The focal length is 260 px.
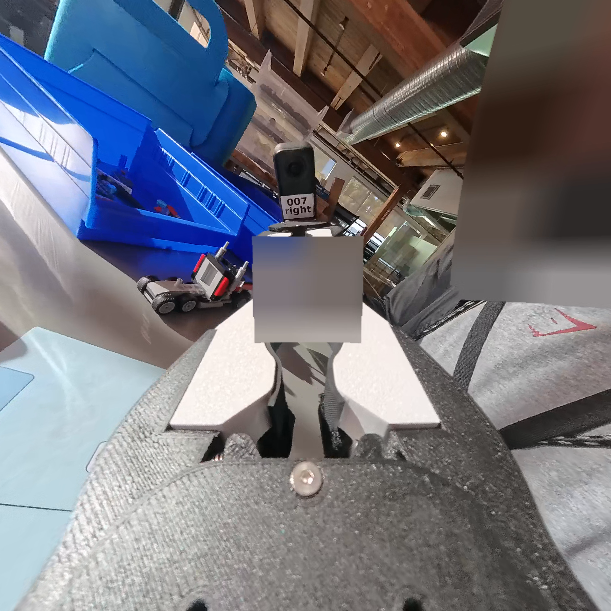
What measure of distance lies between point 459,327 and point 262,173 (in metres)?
1.577

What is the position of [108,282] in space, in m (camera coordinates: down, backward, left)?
(-0.021, -0.239, 0.184)

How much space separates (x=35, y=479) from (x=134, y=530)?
12.4 centimetres

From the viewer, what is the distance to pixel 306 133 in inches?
64.34

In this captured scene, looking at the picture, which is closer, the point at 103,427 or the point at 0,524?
the point at 0,524

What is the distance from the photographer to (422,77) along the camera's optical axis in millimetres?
2678

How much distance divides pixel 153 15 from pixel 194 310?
546 millimetres

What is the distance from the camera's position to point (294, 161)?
278 mm

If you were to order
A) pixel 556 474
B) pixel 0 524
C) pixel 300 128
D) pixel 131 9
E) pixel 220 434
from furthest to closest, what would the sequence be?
pixel 300 128 > pixel 131 9 > pixel 556 474 > pixel 0 524 > pixel 220 434

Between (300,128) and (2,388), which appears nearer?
(2,388)

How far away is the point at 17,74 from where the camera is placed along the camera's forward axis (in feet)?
0.831

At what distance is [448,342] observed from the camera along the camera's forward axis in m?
0.306

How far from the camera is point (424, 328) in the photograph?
0.354 metres

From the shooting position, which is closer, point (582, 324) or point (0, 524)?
point (0, 524)

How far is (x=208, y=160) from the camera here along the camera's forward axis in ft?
1.841

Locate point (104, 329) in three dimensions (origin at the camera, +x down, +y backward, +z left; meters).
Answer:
(0.018, -0.198, 0.155)

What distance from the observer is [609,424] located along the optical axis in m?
0.167

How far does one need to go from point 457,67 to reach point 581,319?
3.051 m

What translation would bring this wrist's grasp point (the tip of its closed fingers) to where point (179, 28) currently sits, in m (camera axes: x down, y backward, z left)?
(-0.472, -0.298, 0.221)

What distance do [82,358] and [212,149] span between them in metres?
0.543

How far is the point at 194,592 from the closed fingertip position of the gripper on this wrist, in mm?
130

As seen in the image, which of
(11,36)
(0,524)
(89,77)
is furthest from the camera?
(11,36)

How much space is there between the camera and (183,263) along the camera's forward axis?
351 millimetres

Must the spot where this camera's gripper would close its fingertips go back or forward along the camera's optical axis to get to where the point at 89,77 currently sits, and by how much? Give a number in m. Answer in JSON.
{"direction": "forward", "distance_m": 0.315}

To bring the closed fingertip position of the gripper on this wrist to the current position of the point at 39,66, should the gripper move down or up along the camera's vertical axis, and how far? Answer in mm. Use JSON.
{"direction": "up", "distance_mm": 293}

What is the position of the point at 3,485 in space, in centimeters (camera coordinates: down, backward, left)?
(7.6, -10.9, 12.8)

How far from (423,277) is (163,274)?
0.399m
